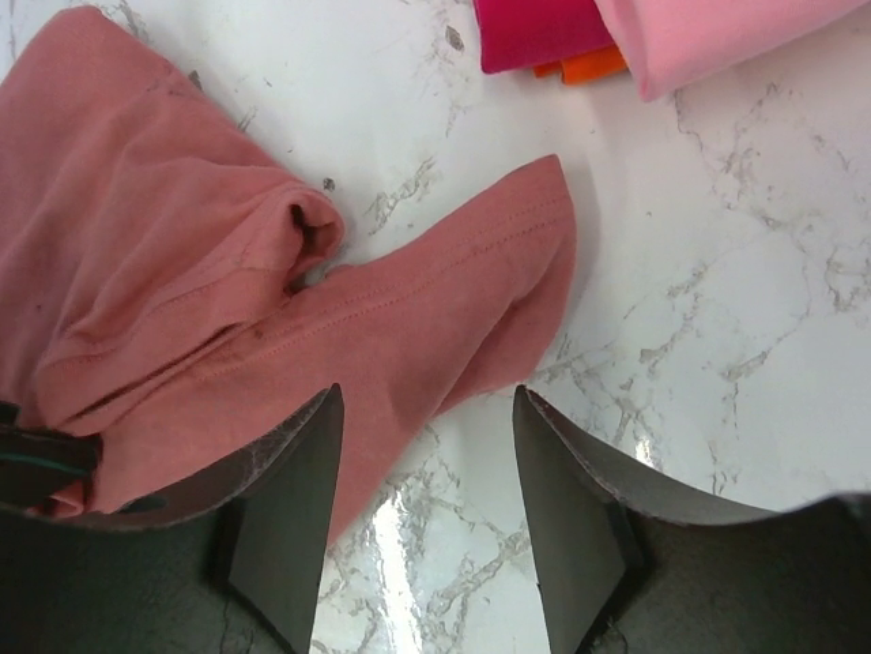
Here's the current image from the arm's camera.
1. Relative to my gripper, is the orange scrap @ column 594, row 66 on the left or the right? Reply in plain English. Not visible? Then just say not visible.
I'm going with right.
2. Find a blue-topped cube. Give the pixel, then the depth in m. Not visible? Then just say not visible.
not visible
